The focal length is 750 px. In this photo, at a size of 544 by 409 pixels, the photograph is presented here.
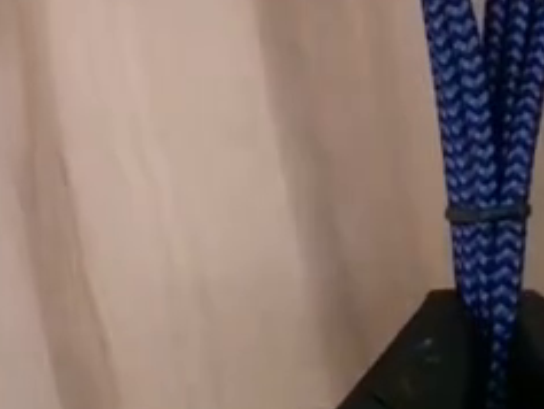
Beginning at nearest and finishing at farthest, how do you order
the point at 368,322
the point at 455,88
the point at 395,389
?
the point at 395,389 → the point at 455,88 → the point at 368,322

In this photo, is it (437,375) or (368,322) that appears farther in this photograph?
(368,322)

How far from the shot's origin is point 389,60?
0.125 meters

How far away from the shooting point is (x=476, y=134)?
94 millimetres

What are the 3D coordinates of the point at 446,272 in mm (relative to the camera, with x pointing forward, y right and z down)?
(122, 29, 11)

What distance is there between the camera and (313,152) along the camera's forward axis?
0.418 ft

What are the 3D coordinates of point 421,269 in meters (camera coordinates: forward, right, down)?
(0.123, 0.025, 0.011)

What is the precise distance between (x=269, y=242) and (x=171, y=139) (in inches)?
0.97

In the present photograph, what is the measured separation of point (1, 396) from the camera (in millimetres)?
140

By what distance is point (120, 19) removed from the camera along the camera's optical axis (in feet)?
0.445

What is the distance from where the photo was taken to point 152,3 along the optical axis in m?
0.134

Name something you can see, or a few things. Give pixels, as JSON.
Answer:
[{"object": "small dark tie", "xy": [490, 212]}, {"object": "blue-purple USB-C cable", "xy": [490, 12]}]

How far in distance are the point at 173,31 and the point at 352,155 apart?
0.038m

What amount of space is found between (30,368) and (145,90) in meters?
0.052

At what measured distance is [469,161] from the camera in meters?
0.095

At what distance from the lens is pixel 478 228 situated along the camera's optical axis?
0.308 ft

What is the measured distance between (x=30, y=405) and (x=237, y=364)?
3.7 centimetres
